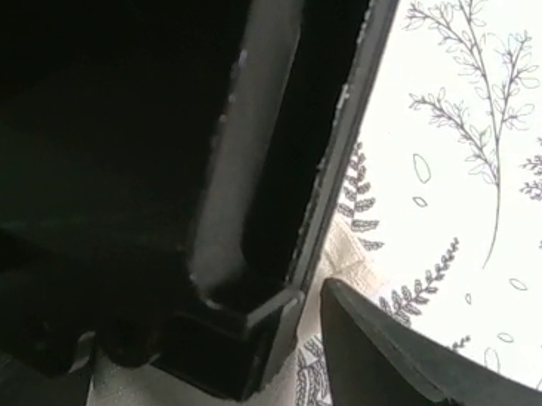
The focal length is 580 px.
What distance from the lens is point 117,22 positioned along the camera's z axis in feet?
0.144

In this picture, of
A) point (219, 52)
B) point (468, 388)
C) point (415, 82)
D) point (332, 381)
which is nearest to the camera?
point (219, 52)

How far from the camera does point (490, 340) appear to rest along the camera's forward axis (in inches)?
6.77

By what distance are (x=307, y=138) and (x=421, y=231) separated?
0.393 ft

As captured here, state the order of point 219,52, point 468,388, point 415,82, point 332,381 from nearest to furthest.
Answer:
point 219,52, point 468,388, point 332,381, point 415,82

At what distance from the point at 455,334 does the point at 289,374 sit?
49 millimetres

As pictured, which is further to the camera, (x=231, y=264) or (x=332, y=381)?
(x=332, y=381)

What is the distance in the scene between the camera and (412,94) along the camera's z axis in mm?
165

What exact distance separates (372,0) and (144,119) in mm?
22

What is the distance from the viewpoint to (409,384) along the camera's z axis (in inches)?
3.13

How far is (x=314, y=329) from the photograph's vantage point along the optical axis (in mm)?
159

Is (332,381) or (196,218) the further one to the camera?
(332,381)

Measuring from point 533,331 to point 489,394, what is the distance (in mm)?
111

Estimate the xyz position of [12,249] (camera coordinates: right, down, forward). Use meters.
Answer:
(-0.025, 0.005, 0.054)

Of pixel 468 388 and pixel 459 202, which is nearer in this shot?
pixel 468 388

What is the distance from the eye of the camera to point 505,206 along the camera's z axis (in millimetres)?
170

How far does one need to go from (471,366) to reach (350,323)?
0.024 metres

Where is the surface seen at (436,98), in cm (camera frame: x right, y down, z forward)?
(4.5, -2.9, 16.6)

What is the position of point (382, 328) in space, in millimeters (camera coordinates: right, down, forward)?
(20, 22, 105)

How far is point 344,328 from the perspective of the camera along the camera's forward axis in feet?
0.365

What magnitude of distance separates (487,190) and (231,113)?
0.459ft

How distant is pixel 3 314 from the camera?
0.058 metres

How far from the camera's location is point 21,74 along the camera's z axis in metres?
0.047
